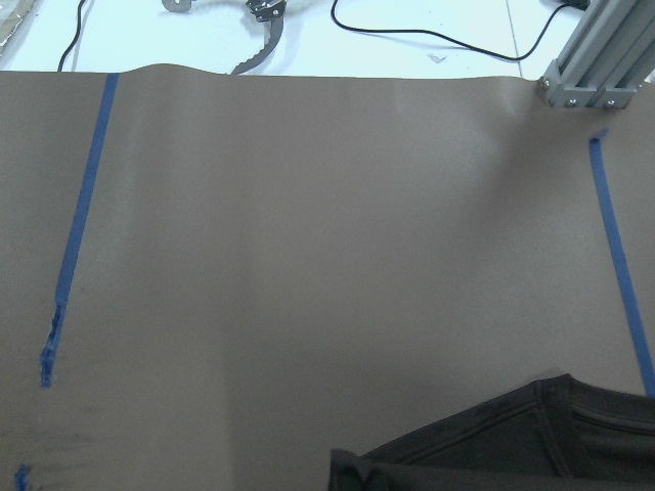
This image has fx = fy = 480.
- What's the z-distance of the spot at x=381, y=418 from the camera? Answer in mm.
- 303mm
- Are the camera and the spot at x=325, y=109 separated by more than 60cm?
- nope
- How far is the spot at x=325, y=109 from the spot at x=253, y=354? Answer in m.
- 0.207m
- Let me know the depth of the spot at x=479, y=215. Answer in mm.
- 361mm
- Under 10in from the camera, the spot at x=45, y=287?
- nope
